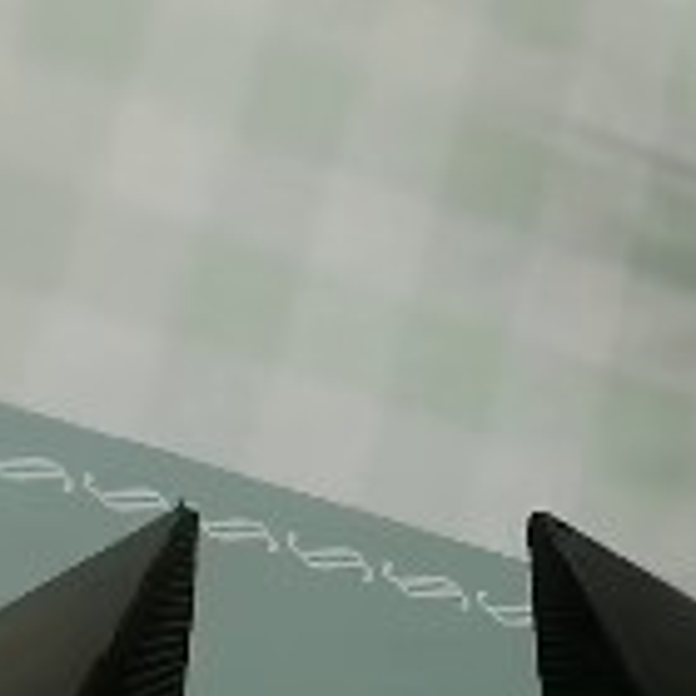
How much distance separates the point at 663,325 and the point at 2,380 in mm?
239

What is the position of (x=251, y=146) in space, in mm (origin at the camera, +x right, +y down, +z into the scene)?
(-34, -72, 429)

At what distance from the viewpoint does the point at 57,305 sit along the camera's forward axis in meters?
0.401

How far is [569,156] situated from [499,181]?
3.1 centimetres

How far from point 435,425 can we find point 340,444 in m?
0.035

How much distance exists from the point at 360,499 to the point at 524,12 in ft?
0.662

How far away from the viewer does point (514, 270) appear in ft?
1.443

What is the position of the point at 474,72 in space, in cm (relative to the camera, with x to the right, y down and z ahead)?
(4.8, -10.5, 45.5)

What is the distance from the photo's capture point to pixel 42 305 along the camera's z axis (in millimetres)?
400

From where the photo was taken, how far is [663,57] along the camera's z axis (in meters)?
0.474

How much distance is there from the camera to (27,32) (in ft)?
1.381

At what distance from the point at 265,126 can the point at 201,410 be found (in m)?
0.106

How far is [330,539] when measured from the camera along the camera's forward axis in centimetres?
40.2

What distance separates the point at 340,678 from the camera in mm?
392

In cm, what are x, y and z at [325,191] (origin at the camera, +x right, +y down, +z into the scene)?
(-0.8, -5.6, 43.1)

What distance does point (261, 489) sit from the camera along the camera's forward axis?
401 mm

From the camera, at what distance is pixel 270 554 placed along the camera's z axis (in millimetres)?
397

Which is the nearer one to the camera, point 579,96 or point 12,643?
point 12,643

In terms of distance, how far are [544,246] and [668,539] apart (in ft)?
0.384

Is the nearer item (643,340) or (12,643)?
(12,643)
